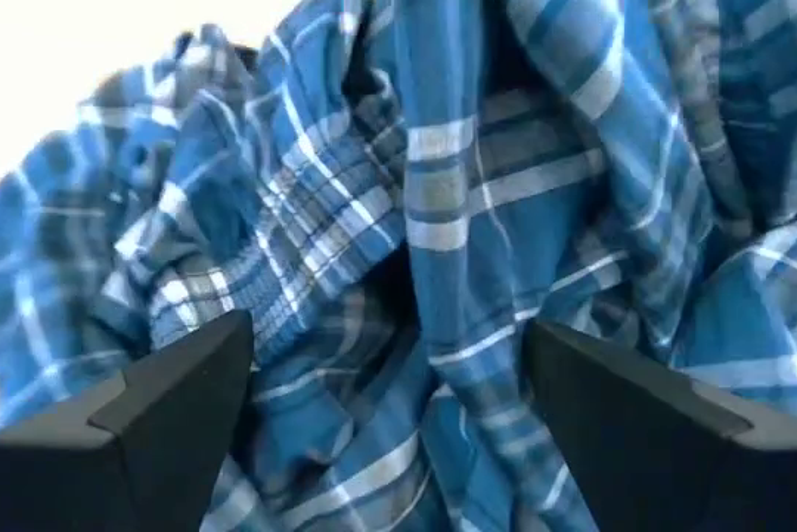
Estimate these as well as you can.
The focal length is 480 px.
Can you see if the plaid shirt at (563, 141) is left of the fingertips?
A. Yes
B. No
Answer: B
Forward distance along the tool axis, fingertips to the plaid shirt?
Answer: 0.5 cm
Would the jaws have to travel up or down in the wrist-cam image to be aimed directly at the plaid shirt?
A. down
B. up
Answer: B
